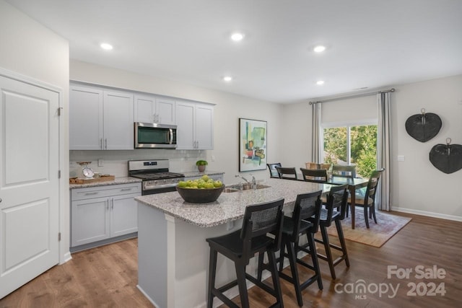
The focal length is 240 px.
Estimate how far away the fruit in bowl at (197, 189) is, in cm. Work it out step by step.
Endpoints: (180, 195), (224, 185)
Actual size: about 36.5 cm
Size in pixels = sqrt((224 - 180)^2 + (195 - 185)^2) = 45 px
Distance from the camera = focal length * actual size / size in pixels = 240 * 36.5 / 45 = 194.7 cm
